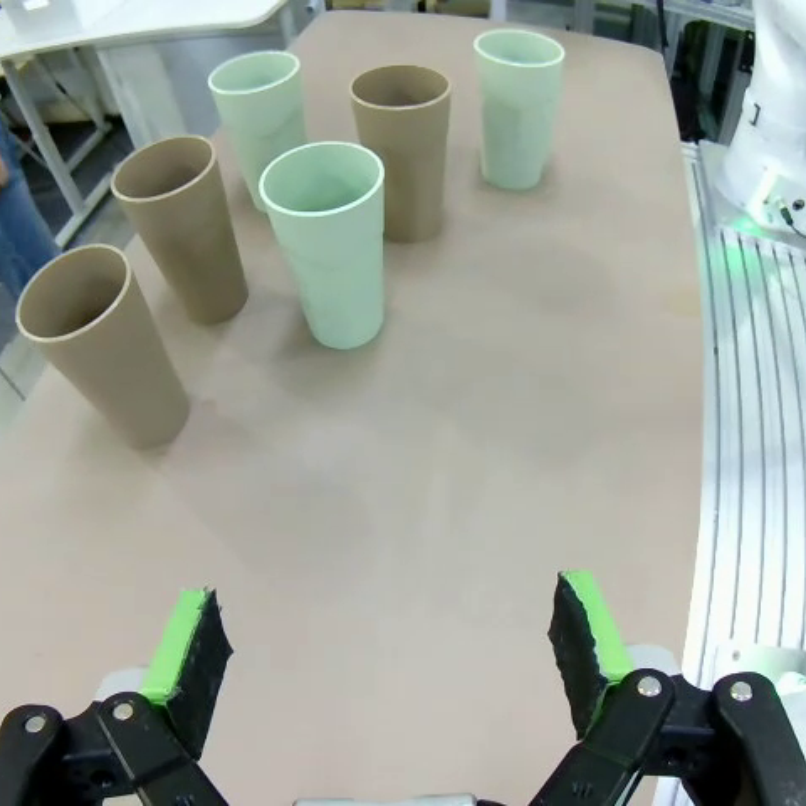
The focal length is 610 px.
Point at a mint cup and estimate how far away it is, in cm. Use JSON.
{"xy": [321, 192], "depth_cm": 46.0}
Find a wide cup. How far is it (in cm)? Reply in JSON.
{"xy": [146, 403], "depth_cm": 44.9}
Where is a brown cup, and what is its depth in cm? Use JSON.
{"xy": [195, 227], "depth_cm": 45.8}
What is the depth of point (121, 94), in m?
2.118
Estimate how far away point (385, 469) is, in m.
0.460
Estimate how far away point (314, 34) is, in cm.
88.6
